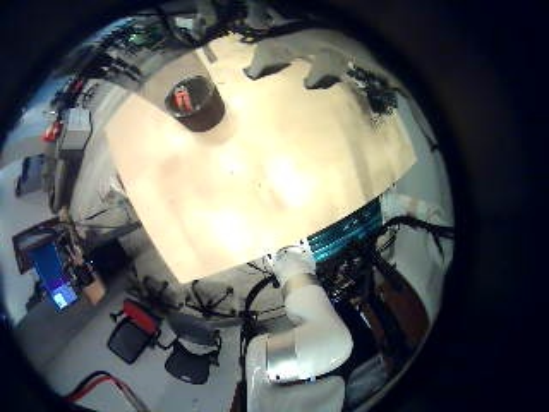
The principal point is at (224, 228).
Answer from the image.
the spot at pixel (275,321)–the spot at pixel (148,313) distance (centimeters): 150.7
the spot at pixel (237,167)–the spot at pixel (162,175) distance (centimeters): 21.8
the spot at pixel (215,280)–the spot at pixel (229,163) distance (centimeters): 129.7
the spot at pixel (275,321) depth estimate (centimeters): 133.2
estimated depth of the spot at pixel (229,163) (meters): 0.291
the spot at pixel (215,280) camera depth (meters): 1.353
